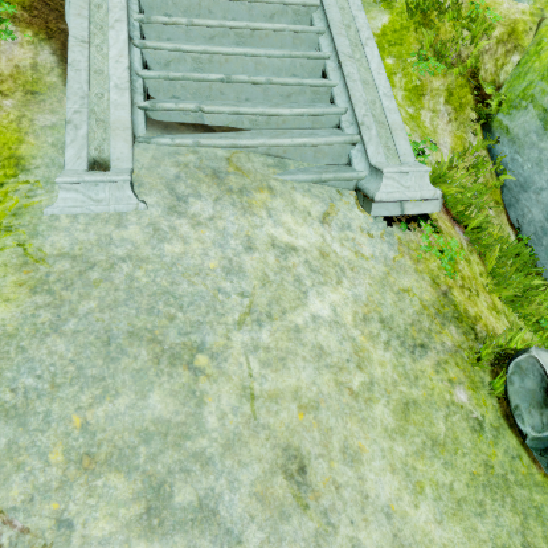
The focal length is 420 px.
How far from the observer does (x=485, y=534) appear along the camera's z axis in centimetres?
263

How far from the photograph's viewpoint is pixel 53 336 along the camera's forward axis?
2.65 metres

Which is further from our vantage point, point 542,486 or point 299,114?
point 299,114

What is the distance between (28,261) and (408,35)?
18.0 feet

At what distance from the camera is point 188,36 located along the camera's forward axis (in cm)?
461

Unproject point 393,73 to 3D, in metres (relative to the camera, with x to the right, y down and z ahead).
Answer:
(1.62, -2.69, 5.44)

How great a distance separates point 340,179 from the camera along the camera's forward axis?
398 cm

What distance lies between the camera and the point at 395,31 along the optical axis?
5.72m

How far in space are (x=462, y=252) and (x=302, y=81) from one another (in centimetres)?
244

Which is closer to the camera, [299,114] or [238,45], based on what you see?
[299,114]

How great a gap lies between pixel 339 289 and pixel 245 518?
1.71 meters

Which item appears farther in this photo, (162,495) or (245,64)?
(245,64)

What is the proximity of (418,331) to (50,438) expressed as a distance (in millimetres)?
2561

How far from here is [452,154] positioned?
5.33 meters

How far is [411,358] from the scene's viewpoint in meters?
3.21

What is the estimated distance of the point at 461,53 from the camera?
556 cm

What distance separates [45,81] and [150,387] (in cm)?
301

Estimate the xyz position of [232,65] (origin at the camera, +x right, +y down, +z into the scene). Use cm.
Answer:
(-41, -221, 454)

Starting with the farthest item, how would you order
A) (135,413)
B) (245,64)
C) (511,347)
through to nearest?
1. (245,64)
2. (511,347)
3. (135,413)

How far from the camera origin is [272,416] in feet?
8.70

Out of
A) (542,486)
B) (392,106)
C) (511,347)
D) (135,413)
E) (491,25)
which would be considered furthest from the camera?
(491,25)

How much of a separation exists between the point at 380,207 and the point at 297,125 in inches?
52.1

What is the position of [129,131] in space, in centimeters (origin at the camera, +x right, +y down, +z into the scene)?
(-117, -119, 370)
